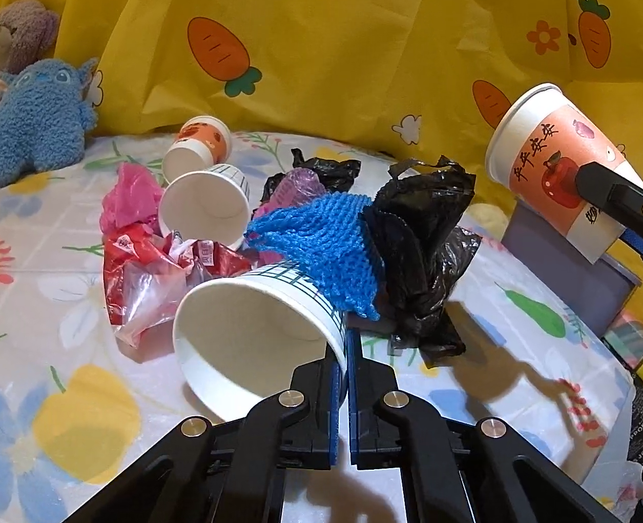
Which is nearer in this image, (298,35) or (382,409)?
(382,409)

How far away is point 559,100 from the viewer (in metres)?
0.108

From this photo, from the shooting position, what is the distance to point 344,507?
0.105 meters

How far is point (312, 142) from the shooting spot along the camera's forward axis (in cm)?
49.5

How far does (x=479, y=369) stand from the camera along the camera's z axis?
19.5cm

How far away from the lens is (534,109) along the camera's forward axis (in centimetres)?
11.3

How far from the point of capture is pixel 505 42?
0.450m

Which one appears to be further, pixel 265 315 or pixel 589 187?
pixel 265 315

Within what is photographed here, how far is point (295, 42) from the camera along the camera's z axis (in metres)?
0.407

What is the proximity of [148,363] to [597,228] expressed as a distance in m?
0.233

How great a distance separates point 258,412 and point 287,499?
7.1 centimetres

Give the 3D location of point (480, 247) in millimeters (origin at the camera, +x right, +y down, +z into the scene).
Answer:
(207, -18, 370)

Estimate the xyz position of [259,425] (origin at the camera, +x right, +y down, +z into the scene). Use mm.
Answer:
(-16, 40, 68)

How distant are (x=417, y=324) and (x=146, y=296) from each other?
0.532ft

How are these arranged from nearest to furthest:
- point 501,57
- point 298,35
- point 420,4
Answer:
point 420,4
point 298,35
point 501,57

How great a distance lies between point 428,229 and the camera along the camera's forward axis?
15.3 cm

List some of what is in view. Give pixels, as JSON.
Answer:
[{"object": "floral table", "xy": [15, 346]}]

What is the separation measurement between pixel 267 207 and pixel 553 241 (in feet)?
1.186
